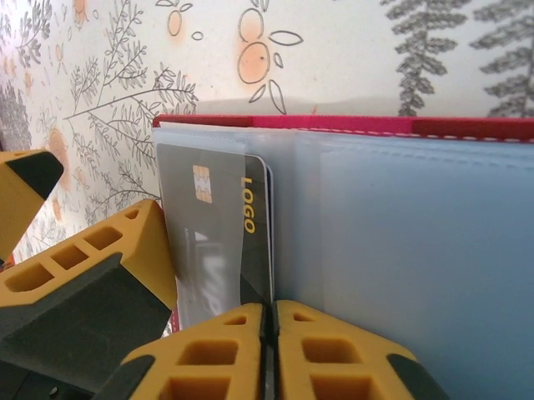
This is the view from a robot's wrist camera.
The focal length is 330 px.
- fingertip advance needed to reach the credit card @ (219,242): 2.1 centimeters
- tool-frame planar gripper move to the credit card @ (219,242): 1.6 centimeters left; 1.2 centimeters up
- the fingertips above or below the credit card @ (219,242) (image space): below
